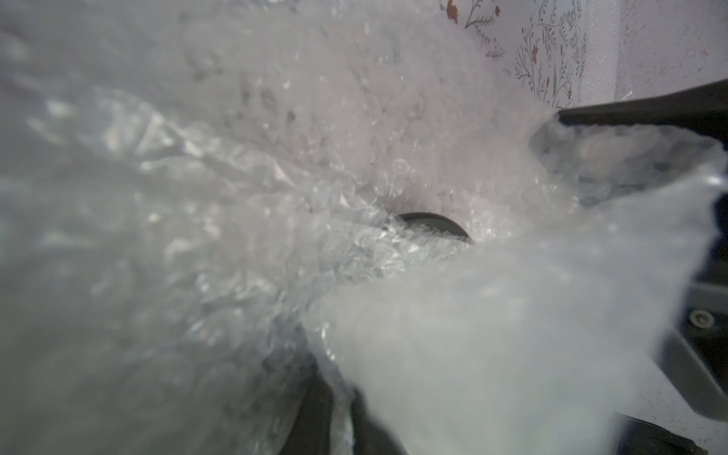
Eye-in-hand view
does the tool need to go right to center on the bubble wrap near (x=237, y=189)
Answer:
no
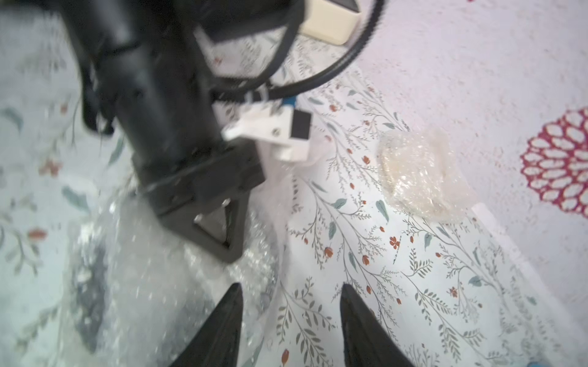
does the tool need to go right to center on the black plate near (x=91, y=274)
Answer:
no
